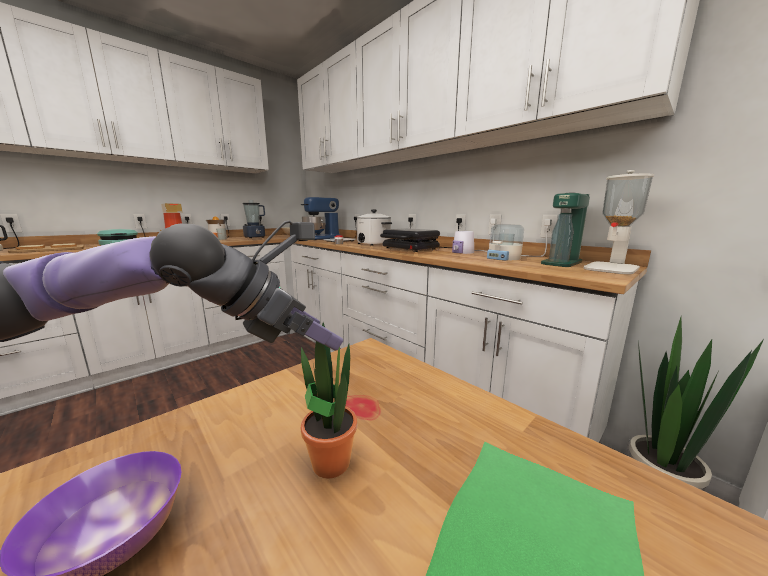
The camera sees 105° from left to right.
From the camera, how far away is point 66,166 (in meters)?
1.99

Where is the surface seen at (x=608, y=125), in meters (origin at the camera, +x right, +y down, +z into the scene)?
(0.965, -0.698, 1.265)

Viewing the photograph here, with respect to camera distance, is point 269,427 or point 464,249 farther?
point 464,249

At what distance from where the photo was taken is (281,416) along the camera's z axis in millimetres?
573

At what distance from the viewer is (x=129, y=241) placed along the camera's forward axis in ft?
0.98

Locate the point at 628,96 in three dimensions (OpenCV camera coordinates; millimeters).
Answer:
(818, -641, 986)

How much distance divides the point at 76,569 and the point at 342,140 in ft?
7.47

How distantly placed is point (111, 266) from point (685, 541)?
0.71 metres

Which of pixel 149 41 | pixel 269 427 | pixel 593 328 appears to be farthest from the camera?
pixel 149 41

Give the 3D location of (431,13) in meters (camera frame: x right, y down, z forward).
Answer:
(0.236, -1.361, 1.460)

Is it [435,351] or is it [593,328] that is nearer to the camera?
[593,328]

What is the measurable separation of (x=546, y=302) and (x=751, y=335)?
73.6 cm

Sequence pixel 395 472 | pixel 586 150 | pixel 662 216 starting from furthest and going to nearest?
pixel 586 150
pixel 662 216
pixel 395 472

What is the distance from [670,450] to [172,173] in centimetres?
341.2

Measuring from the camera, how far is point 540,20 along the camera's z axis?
112.9cm

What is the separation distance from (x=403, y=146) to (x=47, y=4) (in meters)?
2.38

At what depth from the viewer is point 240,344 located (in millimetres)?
2563

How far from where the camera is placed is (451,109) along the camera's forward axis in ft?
4.79

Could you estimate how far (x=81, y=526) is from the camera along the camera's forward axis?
358 mm

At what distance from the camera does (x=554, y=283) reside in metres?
1.07

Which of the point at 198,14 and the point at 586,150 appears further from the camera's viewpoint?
the point at 198,14

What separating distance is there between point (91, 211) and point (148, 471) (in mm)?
2578

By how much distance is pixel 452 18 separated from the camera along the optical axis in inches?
54.28
